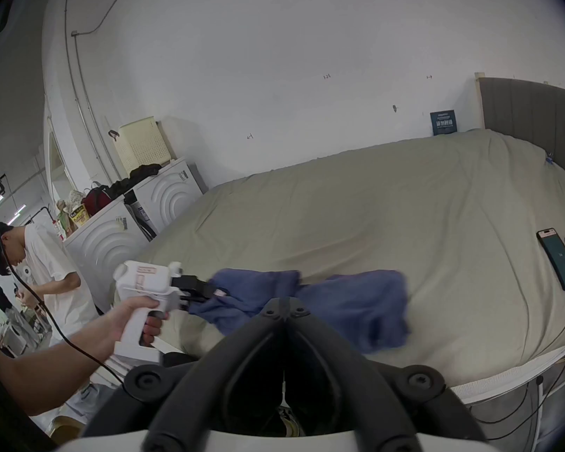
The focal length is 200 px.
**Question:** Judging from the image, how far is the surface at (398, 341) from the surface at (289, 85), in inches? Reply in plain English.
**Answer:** The distance separating the surface at (398, 341) and the surface at (289, 85) is roughly 51.8 in.

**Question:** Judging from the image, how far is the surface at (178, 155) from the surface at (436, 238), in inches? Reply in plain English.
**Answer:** The distance separating the surface at (178, 155) and the surface at (436, 238) is roughly 77.5 in.

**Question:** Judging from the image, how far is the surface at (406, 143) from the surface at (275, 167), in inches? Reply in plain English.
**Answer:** The distance separating the surface at (406, 143) and the surface at (275, 167) is roughly 35.4 in.

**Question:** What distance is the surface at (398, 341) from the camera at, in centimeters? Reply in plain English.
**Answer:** Along the camera's viewing axis, the surface at (398, 341) is 22.0 cm out.

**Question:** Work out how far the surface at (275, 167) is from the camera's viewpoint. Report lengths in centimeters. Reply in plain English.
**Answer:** The depth of the surface at (275, 167) is 140.5 cm.

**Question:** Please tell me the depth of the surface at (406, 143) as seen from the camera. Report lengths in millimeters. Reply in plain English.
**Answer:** The camera sees the surface at (406, 143) at a depth of 864 mm.

